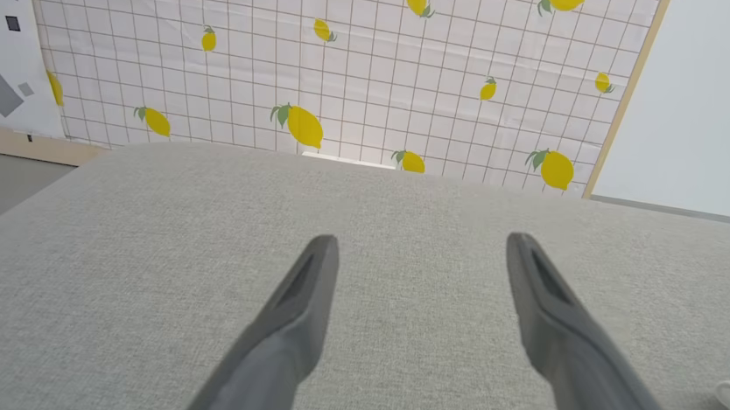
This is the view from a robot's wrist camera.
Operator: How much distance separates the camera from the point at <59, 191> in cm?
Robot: 38.9 cm.
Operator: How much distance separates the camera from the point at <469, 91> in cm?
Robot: 89.5 cm.
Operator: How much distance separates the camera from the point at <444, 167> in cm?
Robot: 97.9 cm.
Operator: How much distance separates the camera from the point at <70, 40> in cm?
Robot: 95.5 cm.
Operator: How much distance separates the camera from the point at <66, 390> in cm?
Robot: 21.5 cm.
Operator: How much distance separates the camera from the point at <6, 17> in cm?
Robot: 94.4 cm.
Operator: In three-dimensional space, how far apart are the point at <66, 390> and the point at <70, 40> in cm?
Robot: 98.4 cm.
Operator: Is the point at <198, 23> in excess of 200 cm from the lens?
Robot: Nope.
